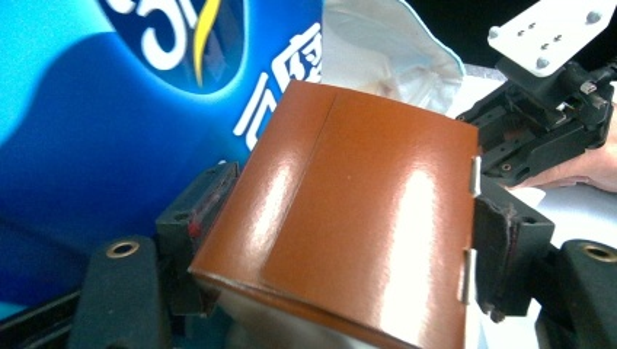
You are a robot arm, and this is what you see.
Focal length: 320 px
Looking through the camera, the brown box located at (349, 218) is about 2.6 in away.
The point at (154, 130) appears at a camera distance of 3.0 in.
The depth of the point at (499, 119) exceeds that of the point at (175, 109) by 6.2 in.
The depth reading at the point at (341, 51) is 9.0 in.
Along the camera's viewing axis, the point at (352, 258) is 2.4 in out.
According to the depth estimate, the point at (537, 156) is 8.5 in from the camera.
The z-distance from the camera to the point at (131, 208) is 2.9 in.
